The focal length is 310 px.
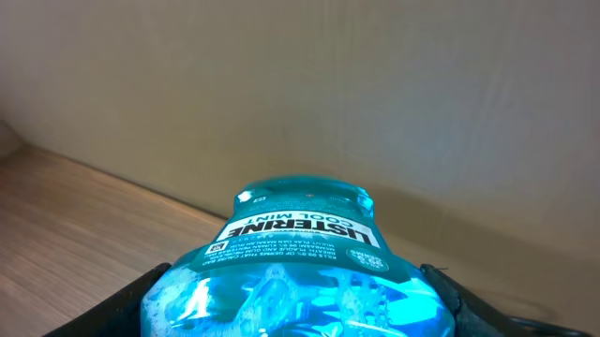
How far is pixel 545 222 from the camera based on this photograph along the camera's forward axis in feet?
0.607

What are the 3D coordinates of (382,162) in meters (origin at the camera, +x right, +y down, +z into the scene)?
(0.062, -0.004, 0.219)

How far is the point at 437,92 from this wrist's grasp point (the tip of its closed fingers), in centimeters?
12.9

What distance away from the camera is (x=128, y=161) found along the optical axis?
0.455 meters

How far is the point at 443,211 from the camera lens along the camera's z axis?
221mm

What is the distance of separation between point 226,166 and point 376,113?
0.188 metres

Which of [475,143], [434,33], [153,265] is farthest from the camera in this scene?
[153,265]

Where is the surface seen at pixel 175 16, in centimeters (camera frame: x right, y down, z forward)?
(-8.8, -11.0, 21.9)

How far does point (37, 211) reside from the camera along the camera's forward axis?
48.4 cm

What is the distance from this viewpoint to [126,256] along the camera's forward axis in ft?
1.280

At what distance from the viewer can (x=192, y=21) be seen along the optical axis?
21.5cm

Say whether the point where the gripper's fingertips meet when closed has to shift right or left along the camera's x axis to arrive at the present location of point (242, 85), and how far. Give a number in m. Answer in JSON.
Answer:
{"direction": "left", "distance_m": 0.042}

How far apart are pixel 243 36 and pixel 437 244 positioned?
219 millimetres

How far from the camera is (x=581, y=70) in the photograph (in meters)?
0.128

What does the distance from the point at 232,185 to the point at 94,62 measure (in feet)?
0.638

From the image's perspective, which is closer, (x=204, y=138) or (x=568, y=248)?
(x=568, y=248)

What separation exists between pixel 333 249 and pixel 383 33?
12.5 centimetres

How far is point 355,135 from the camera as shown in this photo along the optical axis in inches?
8.45

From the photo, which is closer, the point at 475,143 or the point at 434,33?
the point at 434,33

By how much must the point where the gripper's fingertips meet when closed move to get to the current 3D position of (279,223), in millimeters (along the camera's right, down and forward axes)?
(-5, -18, 0)

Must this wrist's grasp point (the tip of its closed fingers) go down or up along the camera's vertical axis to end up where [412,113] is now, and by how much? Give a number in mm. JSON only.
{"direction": "up", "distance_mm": 67}

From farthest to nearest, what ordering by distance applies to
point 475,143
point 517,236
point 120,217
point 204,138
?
point 120,217 > point 204,138 > point 517,236 > point 475,143

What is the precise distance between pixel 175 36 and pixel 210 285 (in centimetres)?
22.0

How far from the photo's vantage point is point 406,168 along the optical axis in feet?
0.694

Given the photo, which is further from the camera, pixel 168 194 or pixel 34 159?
pixel 34 159

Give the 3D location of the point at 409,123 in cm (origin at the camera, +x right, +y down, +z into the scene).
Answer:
(6.9, -2.7, 18.6)
